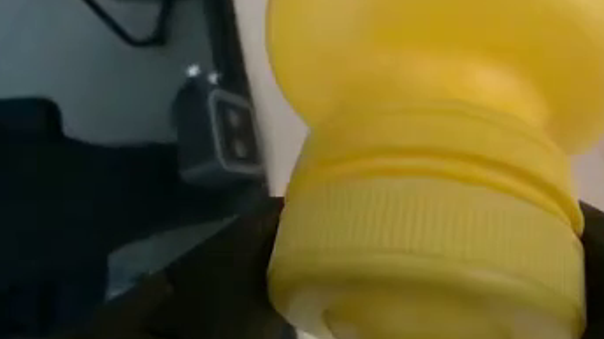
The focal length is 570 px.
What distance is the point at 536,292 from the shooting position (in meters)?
0.069

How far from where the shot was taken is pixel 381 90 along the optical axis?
0.294 ft

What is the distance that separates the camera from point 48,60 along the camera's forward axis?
4.962 ft

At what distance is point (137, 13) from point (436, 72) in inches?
54.93

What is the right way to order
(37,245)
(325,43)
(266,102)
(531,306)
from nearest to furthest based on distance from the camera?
1. (531,306)
2. (325,43)
3. (266,102)
4. (37,245)

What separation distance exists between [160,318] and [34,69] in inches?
63.96

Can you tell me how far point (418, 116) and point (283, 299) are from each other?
32 millimetres

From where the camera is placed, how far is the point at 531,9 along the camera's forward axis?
0.082m

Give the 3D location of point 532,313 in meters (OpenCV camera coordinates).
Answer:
(0.029, 0.018, 0.071)

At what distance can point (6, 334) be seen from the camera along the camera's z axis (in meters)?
0.697

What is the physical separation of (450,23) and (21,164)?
2.293 feet

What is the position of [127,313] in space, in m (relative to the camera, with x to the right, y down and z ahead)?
(-0.019, 0.016, 0.068)

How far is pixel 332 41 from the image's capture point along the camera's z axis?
0.097 m

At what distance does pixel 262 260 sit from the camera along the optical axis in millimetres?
87

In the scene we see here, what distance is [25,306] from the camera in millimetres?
726

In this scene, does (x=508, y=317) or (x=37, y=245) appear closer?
(x=508, y=317)

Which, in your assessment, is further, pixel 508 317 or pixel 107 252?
pixel 107 252

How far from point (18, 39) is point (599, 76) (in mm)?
1699

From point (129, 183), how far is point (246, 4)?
1.337 feet

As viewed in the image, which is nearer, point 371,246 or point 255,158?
point 371,246

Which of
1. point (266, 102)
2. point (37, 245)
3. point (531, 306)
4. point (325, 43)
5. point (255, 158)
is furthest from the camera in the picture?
point (37, 245)

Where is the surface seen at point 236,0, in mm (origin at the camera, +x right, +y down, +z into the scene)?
(-41, -108, 368)

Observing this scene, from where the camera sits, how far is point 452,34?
0.086 meters
